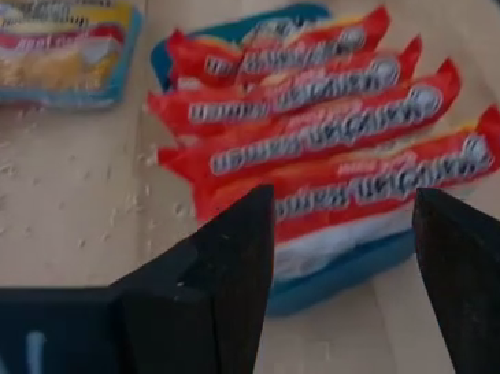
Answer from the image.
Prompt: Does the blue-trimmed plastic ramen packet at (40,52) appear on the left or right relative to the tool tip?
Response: Left.

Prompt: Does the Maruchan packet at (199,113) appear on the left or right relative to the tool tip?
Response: Left.

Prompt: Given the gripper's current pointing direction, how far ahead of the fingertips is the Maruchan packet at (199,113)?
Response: About 10.5 centimeters.

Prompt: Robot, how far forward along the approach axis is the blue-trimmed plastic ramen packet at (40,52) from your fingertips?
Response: About 24.2 centimeters.

